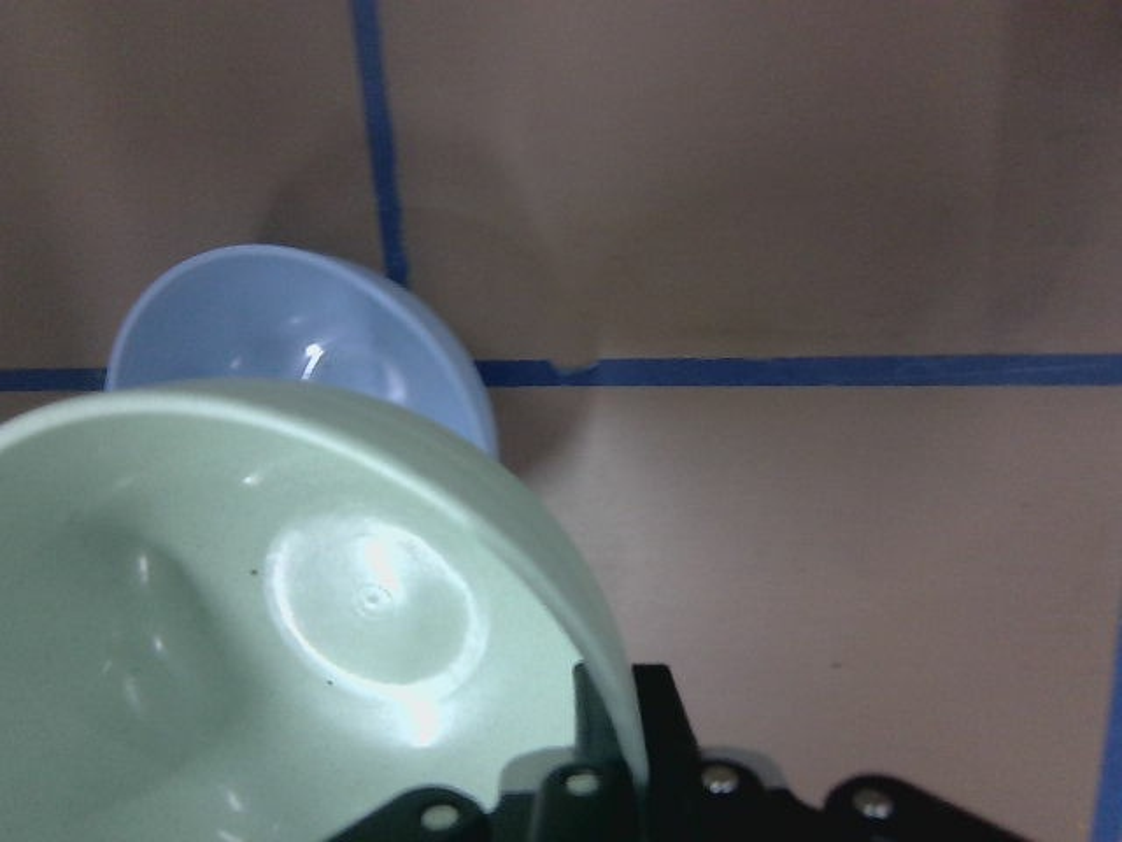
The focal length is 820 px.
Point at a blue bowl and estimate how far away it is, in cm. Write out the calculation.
Position in the image: (242, 311)
Opposite edges: (133, 306), (471, 365)
Size in the image = √((471 - 133)² + (365 - 306)²) = 343 px
Real size ≈ 10.8 cm
Depth = focal length · real size / size in the image = 820 · 10.8 / 343 = 25.8 cm
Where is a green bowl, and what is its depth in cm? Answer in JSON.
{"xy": [290, 609], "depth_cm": 17.8}
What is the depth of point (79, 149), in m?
0.305
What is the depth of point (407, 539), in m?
0.167
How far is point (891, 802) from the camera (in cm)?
10.3
